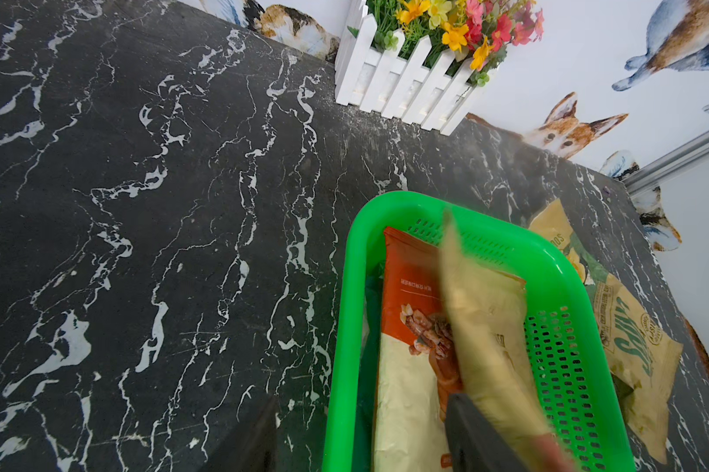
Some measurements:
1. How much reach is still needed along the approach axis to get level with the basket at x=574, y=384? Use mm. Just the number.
136
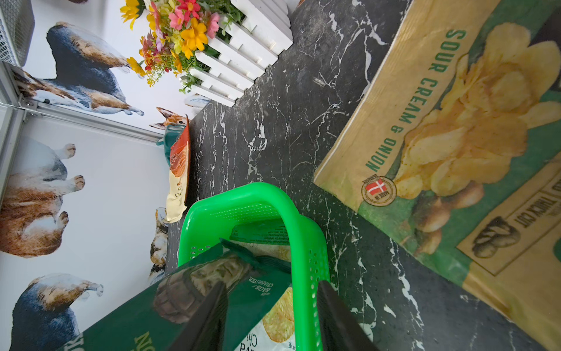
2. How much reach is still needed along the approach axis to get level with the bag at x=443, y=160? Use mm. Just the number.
81
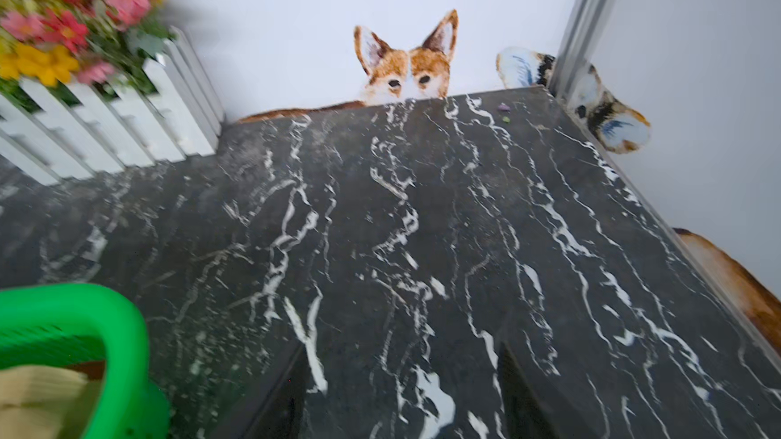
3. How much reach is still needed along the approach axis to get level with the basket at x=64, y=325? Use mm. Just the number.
61
